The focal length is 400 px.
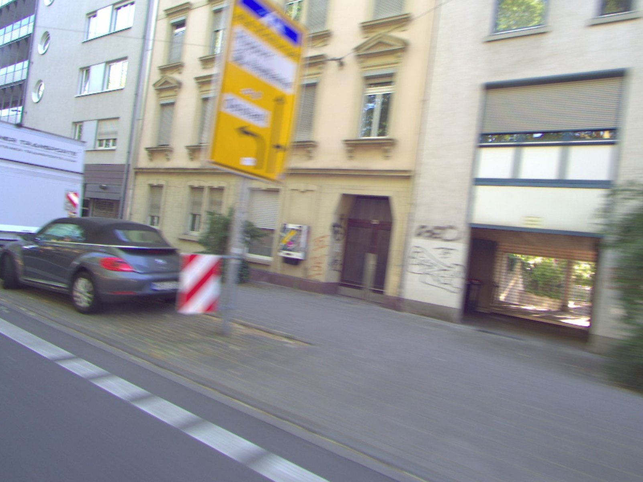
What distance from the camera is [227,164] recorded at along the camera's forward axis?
18.4ft

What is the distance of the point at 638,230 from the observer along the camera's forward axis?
610 centimetres

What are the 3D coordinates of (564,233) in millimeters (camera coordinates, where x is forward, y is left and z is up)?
(8362, -5319, 155)

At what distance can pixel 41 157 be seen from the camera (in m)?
9.32

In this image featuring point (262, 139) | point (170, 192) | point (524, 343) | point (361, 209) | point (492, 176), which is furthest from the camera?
point (170, 192)

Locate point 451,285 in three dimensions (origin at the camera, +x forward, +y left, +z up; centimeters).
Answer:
(972, -327, -107)

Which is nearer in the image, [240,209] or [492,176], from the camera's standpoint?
[492,176]

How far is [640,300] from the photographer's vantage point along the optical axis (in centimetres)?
578

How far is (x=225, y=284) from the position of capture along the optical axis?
11686 millimetres

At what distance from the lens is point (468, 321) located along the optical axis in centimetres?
1047

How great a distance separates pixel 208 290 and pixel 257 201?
891cm

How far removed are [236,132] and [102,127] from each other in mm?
17726

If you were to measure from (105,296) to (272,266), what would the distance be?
7.10m

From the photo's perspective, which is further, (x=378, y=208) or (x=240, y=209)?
(x=240, y=209)

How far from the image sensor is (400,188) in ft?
35.3

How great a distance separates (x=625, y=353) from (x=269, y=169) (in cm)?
613

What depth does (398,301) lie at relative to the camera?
1037 cm

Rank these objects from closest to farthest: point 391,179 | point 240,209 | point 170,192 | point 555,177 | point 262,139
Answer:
point 262,139 → point 555,177 → point 391,179 → point 240,209 → point 170,192

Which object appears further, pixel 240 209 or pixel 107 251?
pixel 240 209

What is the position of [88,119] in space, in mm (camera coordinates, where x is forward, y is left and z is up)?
(20816, 11574, 5827)

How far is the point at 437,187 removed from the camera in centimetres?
1011

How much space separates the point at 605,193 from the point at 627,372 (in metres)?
4.10

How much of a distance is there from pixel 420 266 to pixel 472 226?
1633mm
